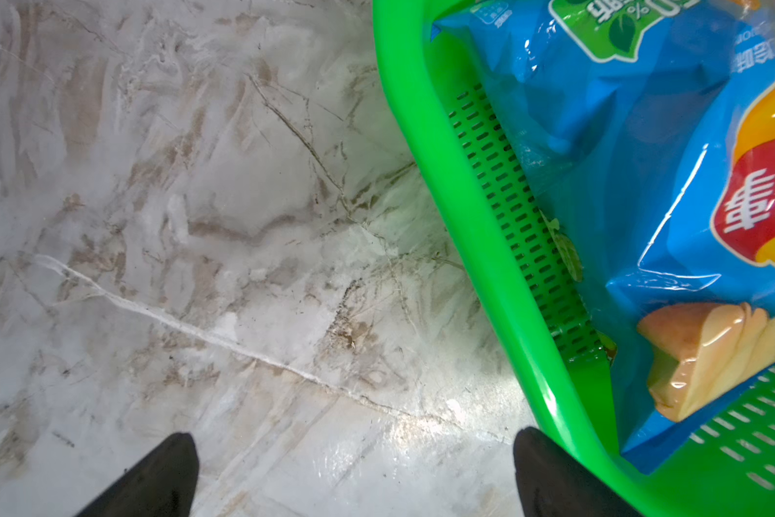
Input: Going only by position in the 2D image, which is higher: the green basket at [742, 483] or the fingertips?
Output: the fingertips
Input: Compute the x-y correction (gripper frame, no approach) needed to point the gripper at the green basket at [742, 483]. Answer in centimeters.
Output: right: 15.6 cm, down: 4.7 cm
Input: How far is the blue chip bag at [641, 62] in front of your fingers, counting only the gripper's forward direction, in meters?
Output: 0.077 m
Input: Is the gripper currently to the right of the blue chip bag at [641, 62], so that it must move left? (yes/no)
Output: no
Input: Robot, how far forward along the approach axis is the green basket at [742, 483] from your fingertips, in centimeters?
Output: 1.6 cm
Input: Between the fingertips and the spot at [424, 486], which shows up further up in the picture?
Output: the fingertips
